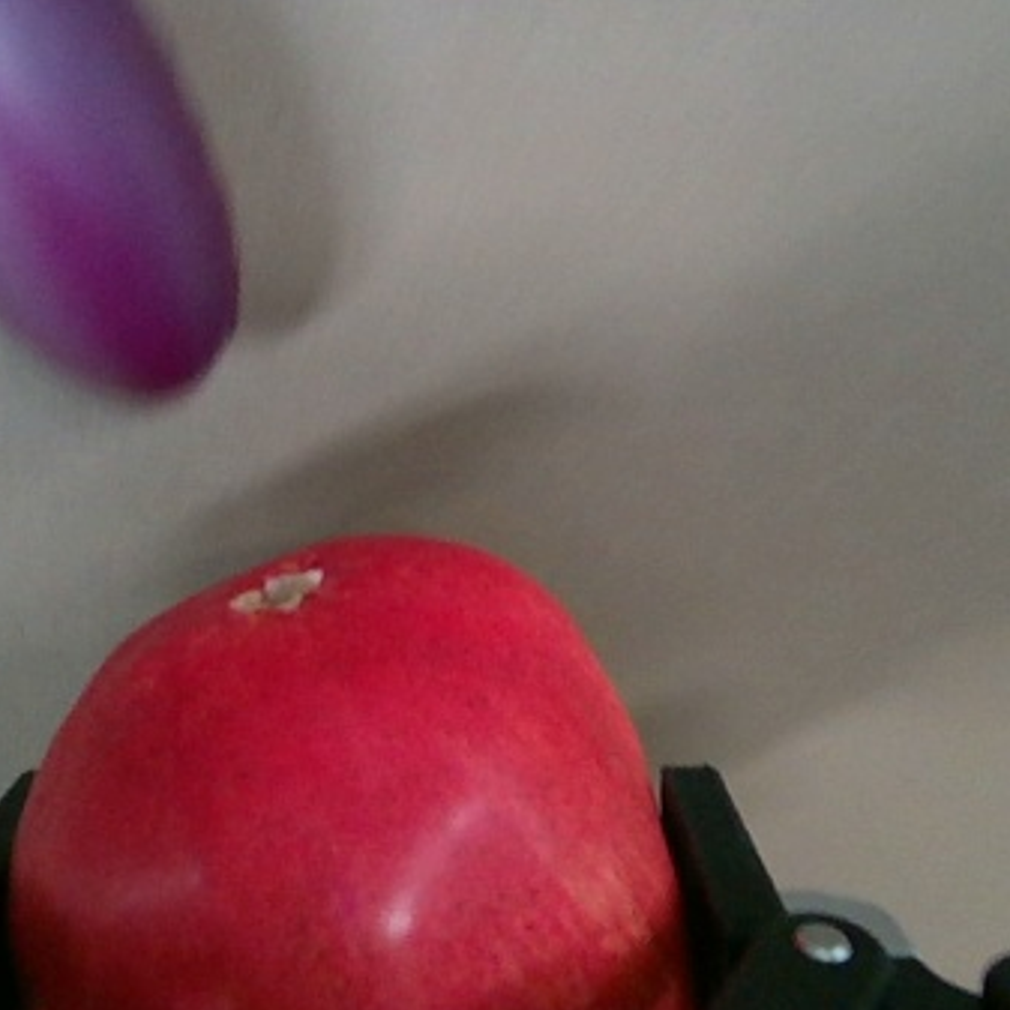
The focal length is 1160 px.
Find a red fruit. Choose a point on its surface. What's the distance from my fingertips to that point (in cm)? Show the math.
Where the fingertips would meet: at (371, 801), depth: about 16.4 cm
Red fruit: at (343, 852), depth: about 10.2 cm
Ahead = object depth - fingertip depth = 10.2 - 16.4 = -6.2 cm
Right of the fingertips: about 0.2 cm
Down from the fingertips: about -1.8 cm
Straight-line distance = sqrt(ahead^2 + right^2 + down^2) = sqrt((-6.2)^2 + 0.2^2 + (-1.8)^2) = 6.5 cm
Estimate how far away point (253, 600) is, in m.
0.126
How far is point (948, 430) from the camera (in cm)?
17.8
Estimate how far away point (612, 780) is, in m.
0.118
